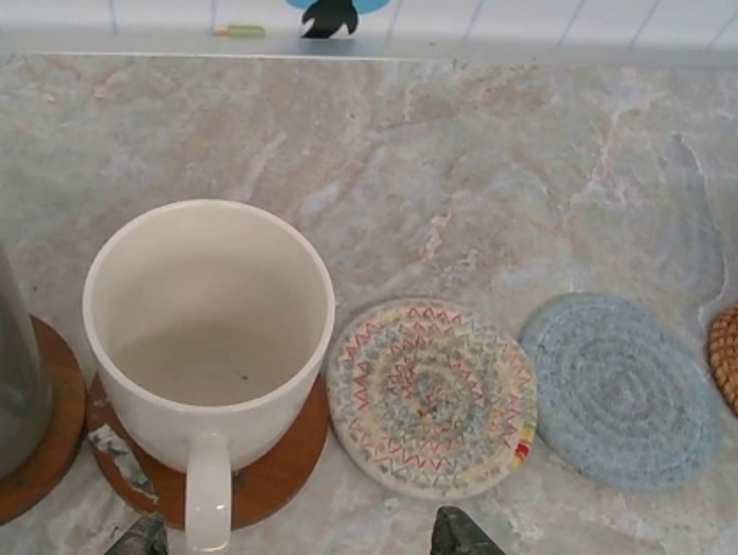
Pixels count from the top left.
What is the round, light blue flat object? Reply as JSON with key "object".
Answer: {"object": "coaster"}
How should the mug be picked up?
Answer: By its handle, keeping it upright
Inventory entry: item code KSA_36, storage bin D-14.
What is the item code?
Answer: KSA_36
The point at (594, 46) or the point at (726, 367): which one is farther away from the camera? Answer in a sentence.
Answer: It would be the point at (594, 46).
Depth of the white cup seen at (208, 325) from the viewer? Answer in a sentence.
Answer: I'd estimate 290 millimetres.
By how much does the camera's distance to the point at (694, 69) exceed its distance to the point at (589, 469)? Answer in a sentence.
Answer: The gap is 213 millimetres.
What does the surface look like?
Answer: It is a grey and beige surface with a marbled, stone-like pattern.
